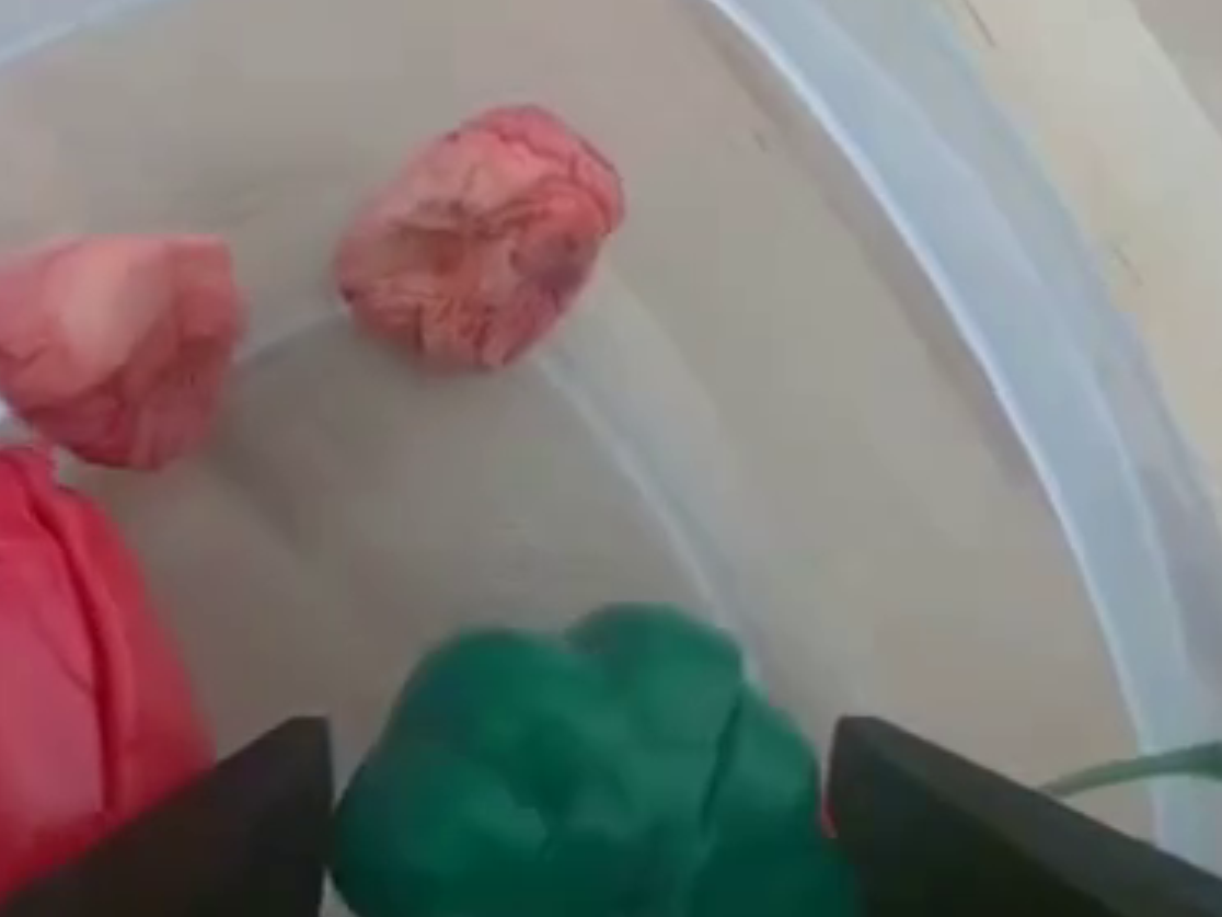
Considering only the image's vertical axis, to reach the green toy pepper, which way does the small pink round fruit at (474,238) need to move?
down
The small pink round fruit at (474,238) wider than 6 cm? True or false?
False.
